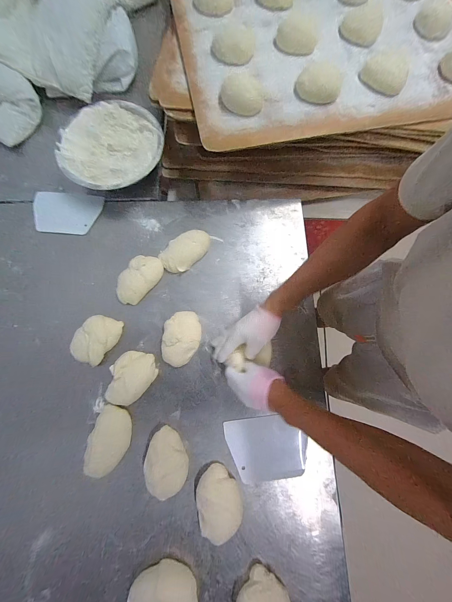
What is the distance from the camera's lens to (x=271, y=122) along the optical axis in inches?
21.16

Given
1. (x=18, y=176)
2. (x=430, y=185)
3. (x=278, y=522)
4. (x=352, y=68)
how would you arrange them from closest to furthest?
(x=430, y=185)
(x=278, y=522)
(x=352, y=68)
(x=18, y=176)

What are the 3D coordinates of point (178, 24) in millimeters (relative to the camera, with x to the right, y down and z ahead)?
(-133, -784, 626)

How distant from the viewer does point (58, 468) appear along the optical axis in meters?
0.475

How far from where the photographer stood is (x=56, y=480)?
47.0 centimetres

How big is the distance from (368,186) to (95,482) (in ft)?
3.483

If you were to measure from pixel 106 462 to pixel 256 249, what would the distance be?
0.603 meters

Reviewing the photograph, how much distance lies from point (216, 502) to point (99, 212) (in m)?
0.764

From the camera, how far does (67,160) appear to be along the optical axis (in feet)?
1.901

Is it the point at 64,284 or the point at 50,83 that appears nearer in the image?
the point at 64,284

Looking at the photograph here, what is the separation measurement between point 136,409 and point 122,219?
0.500 metres

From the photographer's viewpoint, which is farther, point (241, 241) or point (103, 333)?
point (241, 241)

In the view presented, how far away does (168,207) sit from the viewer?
62.5 cm

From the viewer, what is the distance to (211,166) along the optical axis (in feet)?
2.231

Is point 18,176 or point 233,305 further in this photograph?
point 18,176

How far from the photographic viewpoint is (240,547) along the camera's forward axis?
17.78 inches

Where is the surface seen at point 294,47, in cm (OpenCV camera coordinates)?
(18.4, -68.4, 59.7)

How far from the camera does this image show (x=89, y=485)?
46.3cm

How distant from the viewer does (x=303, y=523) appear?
1.531 feet

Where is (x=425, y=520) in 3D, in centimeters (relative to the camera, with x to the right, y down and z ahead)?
(25.2, 27.9, 28.0)

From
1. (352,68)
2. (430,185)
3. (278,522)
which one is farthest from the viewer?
(352,68)

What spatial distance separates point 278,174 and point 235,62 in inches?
11.32

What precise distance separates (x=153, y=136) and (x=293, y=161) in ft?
1.371
